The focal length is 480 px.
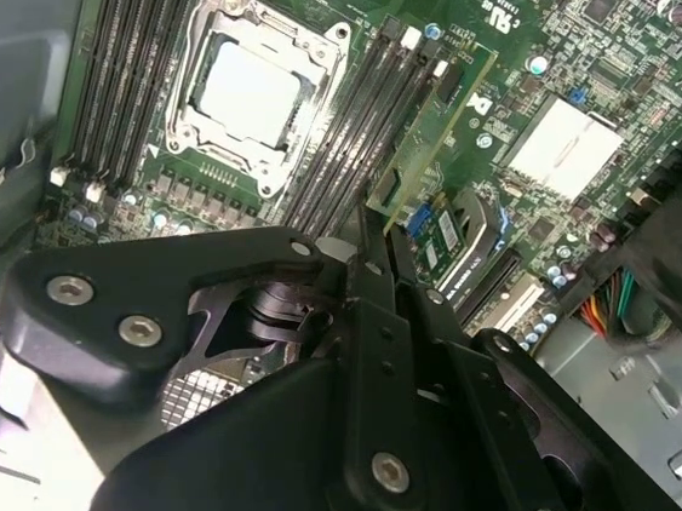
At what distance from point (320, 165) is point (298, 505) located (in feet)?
0.739

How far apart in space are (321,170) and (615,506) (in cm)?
21.9

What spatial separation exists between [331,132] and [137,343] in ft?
0.684

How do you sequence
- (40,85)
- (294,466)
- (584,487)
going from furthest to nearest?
1. (40,85)
2. (584,487)
3. (294,466)

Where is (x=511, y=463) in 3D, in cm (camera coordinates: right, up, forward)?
(2.6, -3.2, 7.3)

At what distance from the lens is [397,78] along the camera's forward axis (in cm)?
24.4

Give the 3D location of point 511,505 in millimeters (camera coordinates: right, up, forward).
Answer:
(24, -35, 66)

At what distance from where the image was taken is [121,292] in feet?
0.248

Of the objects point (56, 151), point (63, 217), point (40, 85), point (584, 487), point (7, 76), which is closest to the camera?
point (584, 487)

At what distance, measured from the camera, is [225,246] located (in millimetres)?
101

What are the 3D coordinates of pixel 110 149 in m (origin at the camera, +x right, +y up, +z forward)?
(-0.129, 0.059, 0.267)

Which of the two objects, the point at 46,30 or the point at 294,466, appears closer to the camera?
the point at 294,466

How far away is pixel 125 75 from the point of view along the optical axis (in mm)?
250

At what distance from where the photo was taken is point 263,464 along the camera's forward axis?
6.3 cm

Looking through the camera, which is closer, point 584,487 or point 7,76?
point 584,487

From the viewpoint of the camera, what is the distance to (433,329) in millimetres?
112

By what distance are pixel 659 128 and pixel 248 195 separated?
8.94 inches

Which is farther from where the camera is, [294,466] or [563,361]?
[563,361]

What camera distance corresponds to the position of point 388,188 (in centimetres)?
17.4

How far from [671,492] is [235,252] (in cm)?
22.6

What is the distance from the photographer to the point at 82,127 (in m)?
0.262

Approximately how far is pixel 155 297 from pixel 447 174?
0.719 feet

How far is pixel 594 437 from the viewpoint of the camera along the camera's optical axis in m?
0.096
